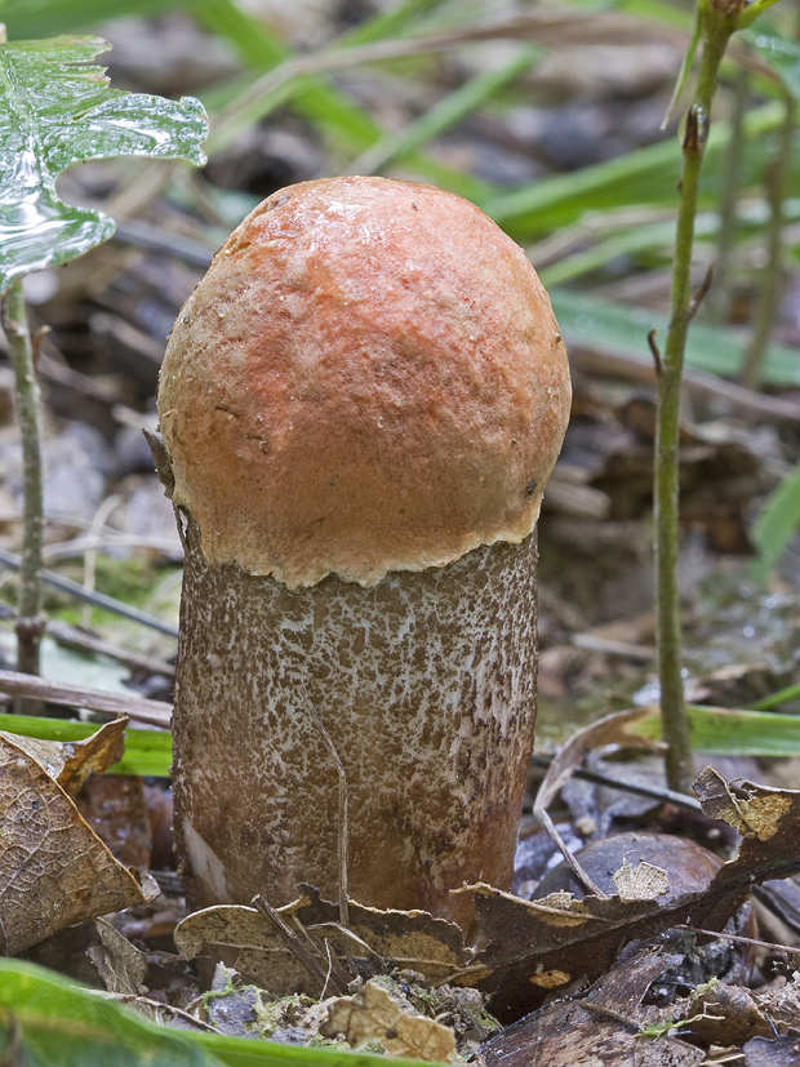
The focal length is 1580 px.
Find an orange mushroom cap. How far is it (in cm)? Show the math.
Pixel: (364, 386)
Edges: (201, 545), (511, 243)
Apparent span = √((511 - 201)² + (545 - 243)²) = 433 px
Real span ≈ 5.8 cm
Depth = focal length · real span / apparent span = 1580 · 5.8 / 433 = 21.2 cm
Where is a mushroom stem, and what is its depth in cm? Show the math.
Pixel: (378, 716)
Edges: (177, 801), (533, 654)
Apparent span = √((533 - 177)² + (801 - 654)²) = 385 px
Real span ≈ 5.5 cm
Depth = focal length · real span / apparent span = 1580 · 5.5 / 385 = 22.6 cm
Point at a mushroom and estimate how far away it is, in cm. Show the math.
Pixel: (360, 543)
Edges: (334, 894), (376, 182)
Apparent span = √((376 - 334)² + (894 - 182)²) = 713 px
Real span ≈ 9.8 cm
Depth = focal length · real span / apparent span = 1580 · 9.8 / 713 = 21.7 cm
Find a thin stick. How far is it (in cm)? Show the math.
Pixel: (341, 813)
Edges: (305, 694), (349, 960)
Apparent span = √((349 - 305)² + (960 - 694)²) = 270 px
Real span ≈ 3.8 cm
Depth = focal length · real span / apparent span = 1580 · 3.8 / 270 = 22.2 cm
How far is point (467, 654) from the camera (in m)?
0.22
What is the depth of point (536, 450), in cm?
22.0
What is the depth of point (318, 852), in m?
0.23
